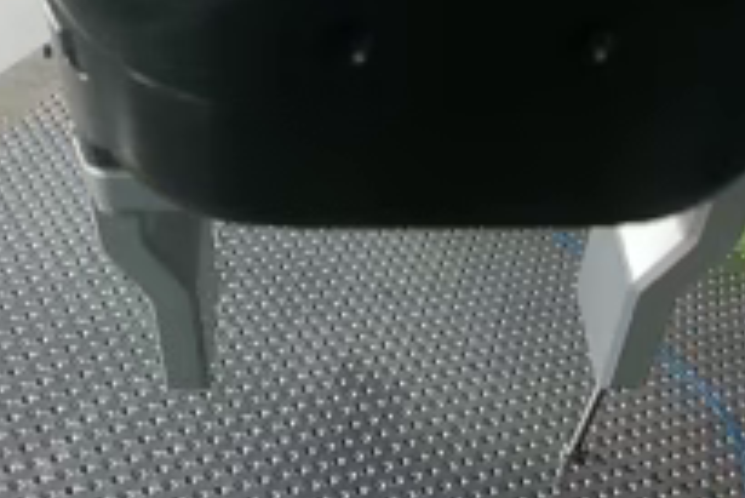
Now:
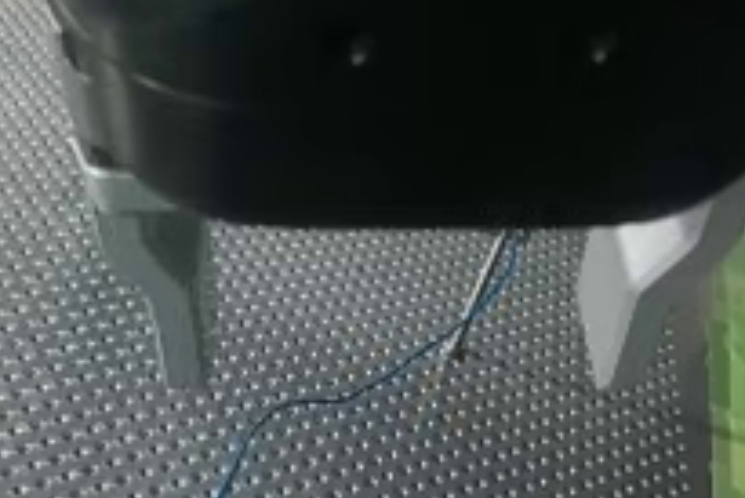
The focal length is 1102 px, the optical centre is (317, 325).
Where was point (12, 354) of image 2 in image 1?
[120, 455]
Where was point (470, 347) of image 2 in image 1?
[591, 448]
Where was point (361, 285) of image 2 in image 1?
[473, 382]
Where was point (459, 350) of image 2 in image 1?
[579, 453]
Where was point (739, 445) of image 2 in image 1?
out of view
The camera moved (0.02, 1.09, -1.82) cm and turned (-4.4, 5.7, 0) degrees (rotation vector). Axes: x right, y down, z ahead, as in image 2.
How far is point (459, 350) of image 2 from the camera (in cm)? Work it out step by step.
In image 1: (579, 453)
Lens distortion: small
Without the rotation = (579, 453) rotated by (4.4, -5.7, 0) degrees = (464, 366)
Shift in y = 366 − 350 = 16 px
Pixels from centre = 366 − 325 = 41 px
Depth = (focal length × move down − pixels from centre × move ahead) ÷ shift = (1102 × 1.09 − 41 × (-1.82)) ÷ 16 = (1201.18 − (-74.62)) ÷ 16 = 1275.8 ÷ 16 = 79.7 cm
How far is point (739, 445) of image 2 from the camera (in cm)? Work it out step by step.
In image 1: out of view, so can't triangulate
Depth by eye ≈ 80.6 cm
